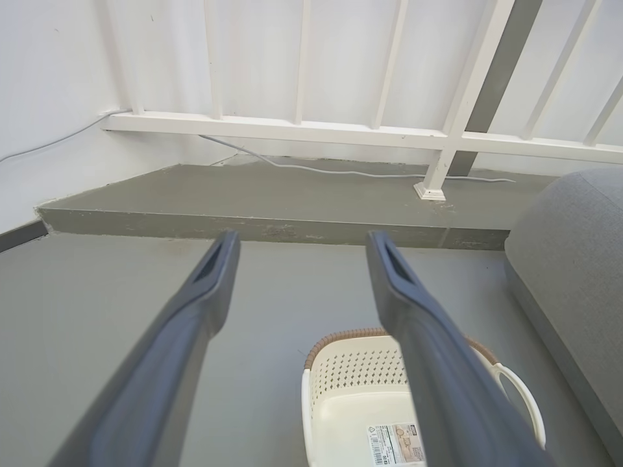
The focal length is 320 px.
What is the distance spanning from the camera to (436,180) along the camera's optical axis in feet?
2.915

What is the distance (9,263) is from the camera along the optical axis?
0.658 m

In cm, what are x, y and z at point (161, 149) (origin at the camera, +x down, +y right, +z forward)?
(-23.9, -42.4, 85.7)

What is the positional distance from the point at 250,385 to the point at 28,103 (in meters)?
0.703

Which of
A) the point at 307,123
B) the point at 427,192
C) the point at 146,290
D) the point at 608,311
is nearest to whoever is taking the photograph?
the point at 608,311

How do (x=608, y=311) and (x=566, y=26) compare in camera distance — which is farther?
(x=566, y=26)

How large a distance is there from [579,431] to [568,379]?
8.9 cm

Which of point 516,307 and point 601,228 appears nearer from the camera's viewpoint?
point 601,228

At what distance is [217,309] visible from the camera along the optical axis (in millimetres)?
87

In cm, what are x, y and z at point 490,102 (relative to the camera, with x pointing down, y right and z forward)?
(-39.0, 53.3, 94.6)

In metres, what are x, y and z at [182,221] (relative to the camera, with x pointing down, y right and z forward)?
(-0.030, -0.316, 0.752)

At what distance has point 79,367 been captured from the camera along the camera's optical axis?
524 mm

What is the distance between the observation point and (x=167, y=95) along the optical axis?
0.789 meters

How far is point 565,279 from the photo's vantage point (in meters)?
0.550

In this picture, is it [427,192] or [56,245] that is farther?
[427,192]

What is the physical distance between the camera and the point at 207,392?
52.8 cm

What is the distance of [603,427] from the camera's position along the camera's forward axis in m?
0.487

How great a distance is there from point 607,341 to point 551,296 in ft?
0.384

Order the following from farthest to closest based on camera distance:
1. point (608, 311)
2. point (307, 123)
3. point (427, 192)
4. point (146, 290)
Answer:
1. point (427, 192)
2. point (307, 123)
3. point (146, 290)
4. point (608, 311)

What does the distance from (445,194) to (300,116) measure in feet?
1.606

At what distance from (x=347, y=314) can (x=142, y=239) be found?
1.744 ft

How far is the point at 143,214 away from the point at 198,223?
131 millimetres

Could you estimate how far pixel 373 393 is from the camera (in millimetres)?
553
